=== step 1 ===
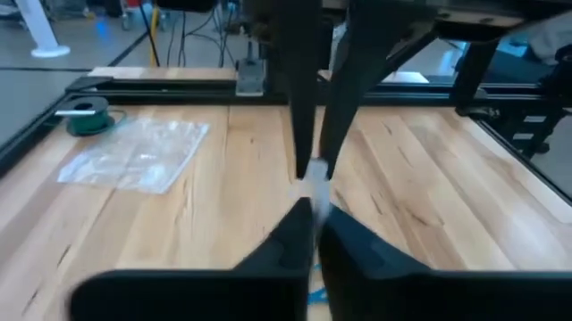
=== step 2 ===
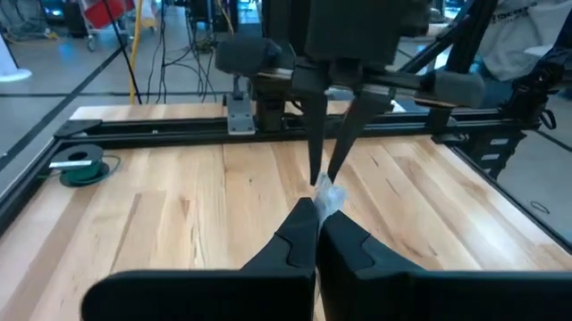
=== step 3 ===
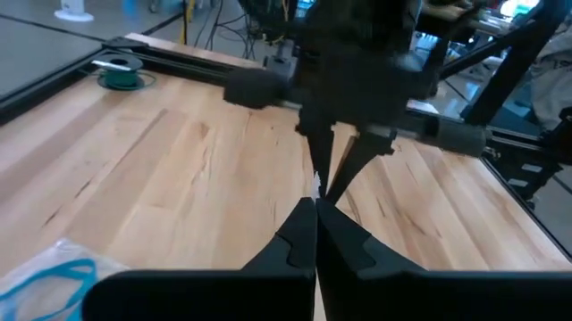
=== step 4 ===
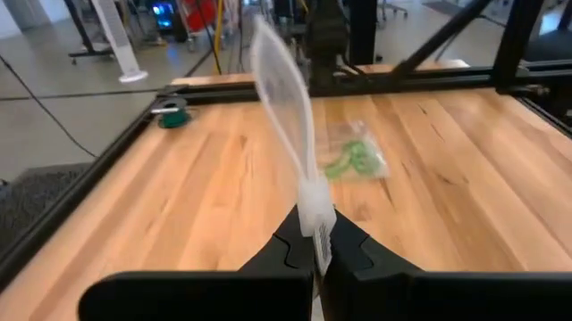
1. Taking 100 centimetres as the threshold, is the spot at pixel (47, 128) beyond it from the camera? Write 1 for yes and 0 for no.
1
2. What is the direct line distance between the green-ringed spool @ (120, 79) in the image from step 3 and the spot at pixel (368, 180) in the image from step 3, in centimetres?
41.2 centimetres
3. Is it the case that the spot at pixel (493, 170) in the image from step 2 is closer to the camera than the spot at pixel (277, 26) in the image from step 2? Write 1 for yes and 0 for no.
0
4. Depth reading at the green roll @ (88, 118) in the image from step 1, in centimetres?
43.3 centimetres
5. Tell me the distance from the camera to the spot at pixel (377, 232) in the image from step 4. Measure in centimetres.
32.6 centimetres
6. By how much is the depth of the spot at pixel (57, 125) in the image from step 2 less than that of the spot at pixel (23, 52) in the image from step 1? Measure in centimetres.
72.3 centimetres
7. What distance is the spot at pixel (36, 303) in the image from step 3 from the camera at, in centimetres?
20.0 centimetres
